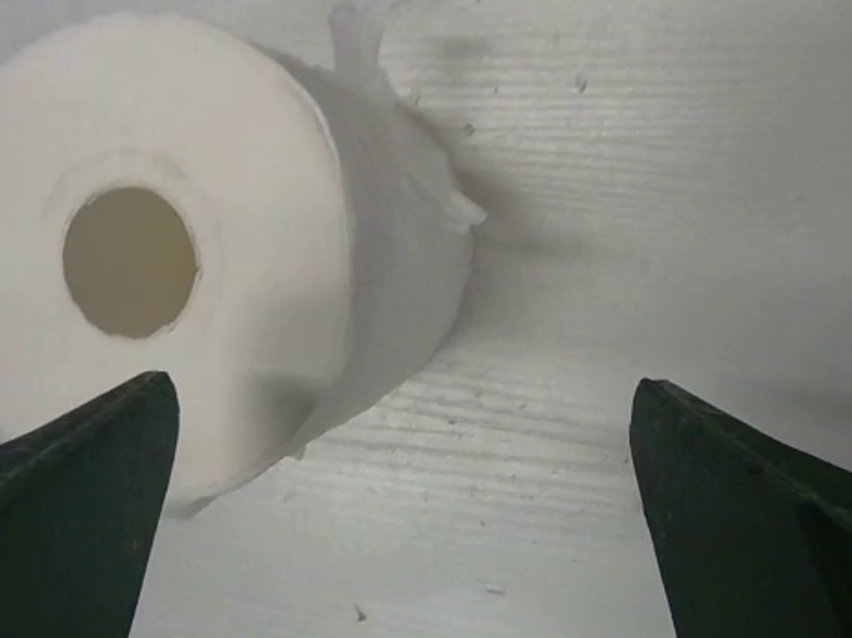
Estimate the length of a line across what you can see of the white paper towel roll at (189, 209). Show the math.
Physical size ≈ 10.3 cm
Edge pixels: (113, 17), (287, 453)
Size in the image = √((287 - 113)² + (453 - 17)²) = 469 px
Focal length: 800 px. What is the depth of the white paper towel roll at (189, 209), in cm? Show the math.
Distance from the camera = focal length × physical size / size in the image = 800 × 10.3 / 469 = 17.6 cm
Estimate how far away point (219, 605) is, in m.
0.297
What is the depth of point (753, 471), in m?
0.095
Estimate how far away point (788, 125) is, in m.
0.228
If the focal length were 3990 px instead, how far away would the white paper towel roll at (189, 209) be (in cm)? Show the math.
Distance from the camera = focal length × physical size / size in the image = 3990 × 10.3 / 469 = 87.6 cm
